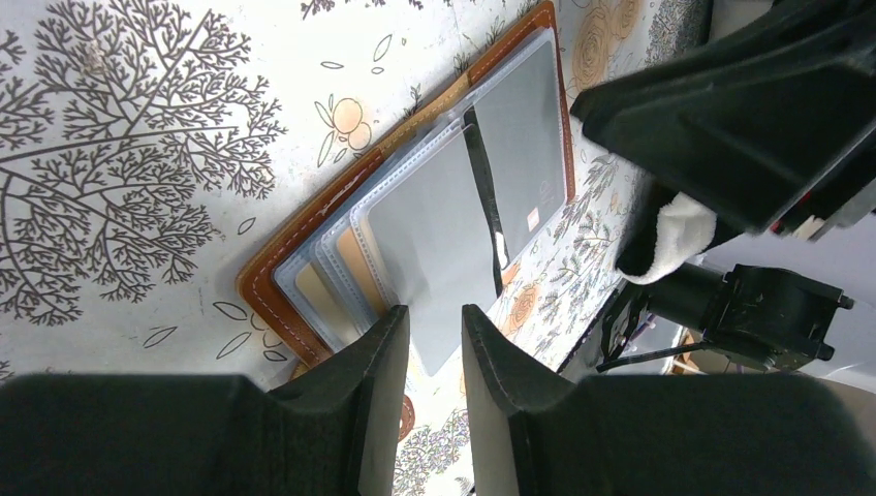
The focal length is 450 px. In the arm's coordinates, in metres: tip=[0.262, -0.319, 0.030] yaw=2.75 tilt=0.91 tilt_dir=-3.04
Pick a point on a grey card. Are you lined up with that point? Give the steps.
Grey card: pixel (427, 221)
Spot straight below the gripper: (404, 293)
Offset right in the image ≈ 0.011 m
Offset up in the image ≈ 0.024 m
Image right, in the arm's axes = (cos(yaw), sin(yaw)) = (cos(2.75), sin(2.75)) = (-0.924, 0.382)
Image up, in the arm's axes = (-sin(yaw), cos(yaw)) = (-0.382, -0.924)
Move = offset right * image right + offset up * image up = 0.011 * (-0.924, 0.382) + 0.024 * (-0.382, -0.924) = (-0.019, -0.018) m
Goal = tip + move = (0.262, -0.319) + (-0.019, -0.018) = (0.243, -0.337) m
Distance to move = sqrt((-0.019)^2 + (-0.018)^2) = 0.026 m
Lined up (within 0.02 m)? 0.026 >= 0.02, so no
